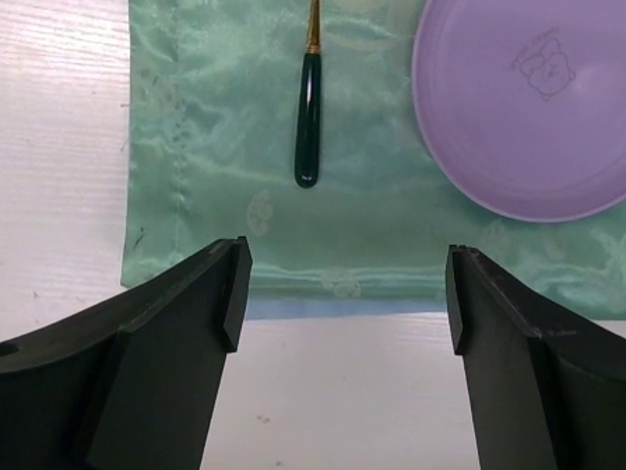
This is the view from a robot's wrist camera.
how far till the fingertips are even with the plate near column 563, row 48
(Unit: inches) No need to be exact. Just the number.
9

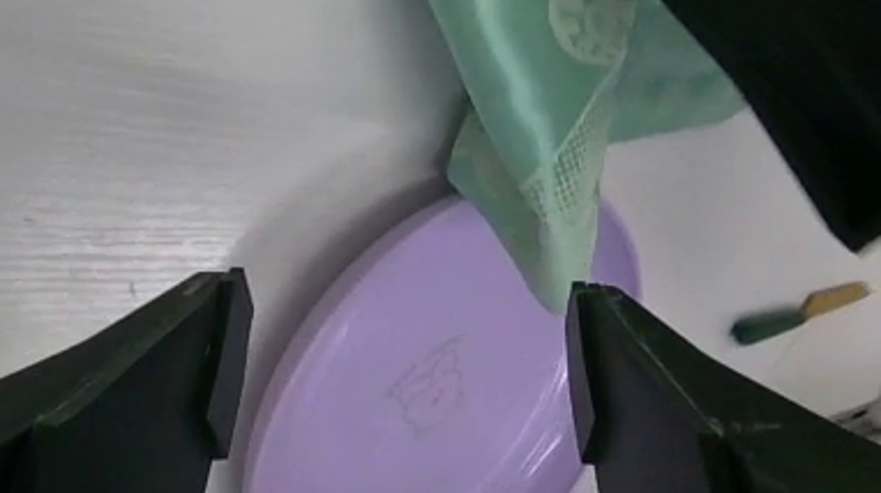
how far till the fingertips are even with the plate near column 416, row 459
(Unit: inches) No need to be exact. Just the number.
3

